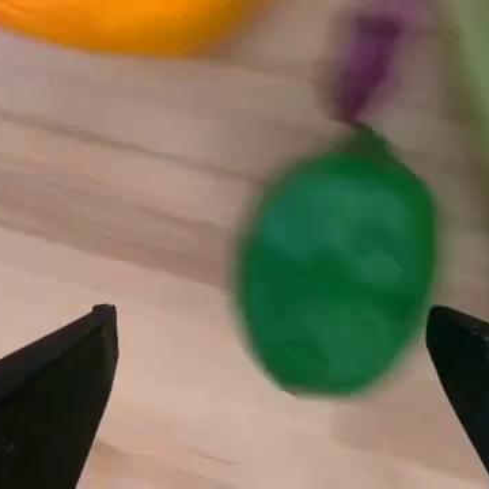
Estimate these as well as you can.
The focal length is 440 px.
**Of right or left, which half of the picture lacks the yellow fruit located at [167, 27]?
(A) right
(B) left**
A

**Sweeping the gripper from the image's left edge toward its right edge, which object does it meet first, the yellow fruit located at [167, 27] or the green fruit located at [337, 260]?
(A) the green fruit
(B) the yellow fruit**
B

**Say someone nudges the green fruit located at [337, 260] straight toward the middle of the picture. Would it slide left or right?
(A) left
(B) right**
A

